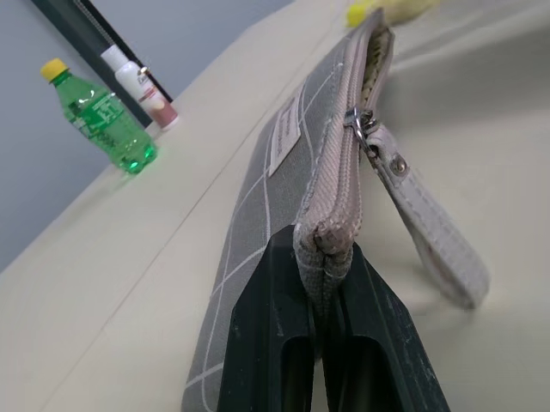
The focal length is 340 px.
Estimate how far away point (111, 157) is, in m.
0.475
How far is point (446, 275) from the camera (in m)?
0.110
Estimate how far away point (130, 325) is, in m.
0.226
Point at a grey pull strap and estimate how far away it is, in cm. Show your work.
Pixel: (451, 261)
Opposite edges: (408, 230), (441, 207)
Apparent size = sqrt((441 - 408)^2 + (230 - 207)^2) = 40 px
True size ≈ 1.1 cm
Depth = focal length * true size / apparent size = 340 * 1.1 / 40 = 9.4 cm
